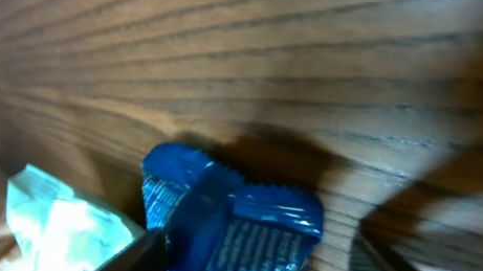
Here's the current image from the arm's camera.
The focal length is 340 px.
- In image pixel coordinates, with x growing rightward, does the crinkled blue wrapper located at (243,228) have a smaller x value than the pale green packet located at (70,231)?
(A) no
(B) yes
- A
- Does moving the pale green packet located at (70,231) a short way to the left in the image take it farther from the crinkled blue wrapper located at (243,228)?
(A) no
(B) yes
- B
